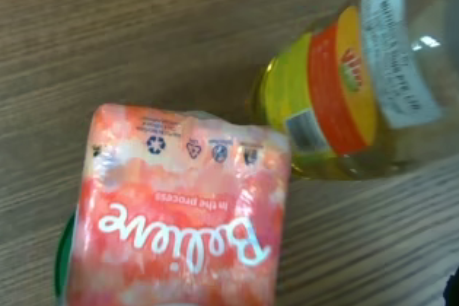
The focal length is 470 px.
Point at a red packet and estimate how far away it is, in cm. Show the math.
Position in the image: (166, 300)
Edge pixels: (74, 245), (276, 271)
Apparent span = √((276 − 74)² + (271 − 245)²) = 204 px
Real span ≈ 5.2 cm
Distance = focal length × real span / apparent span = 470 × 5.2 / 204 = 12.0 cm
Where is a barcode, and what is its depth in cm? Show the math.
Position in the image: (303, 128)
Edge pixels: (296, 114), (313, 151)
Apparent span = √((313 − 296)² + (151 − 114)²) = 41 px
Real span ≈ 1.5 cm
Distance = focal length × real span / apparent span = 470 × 1.5 / 41 = 17.2 cm
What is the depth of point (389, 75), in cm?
11.6
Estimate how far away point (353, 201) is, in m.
0.244
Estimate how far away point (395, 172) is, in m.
0.153
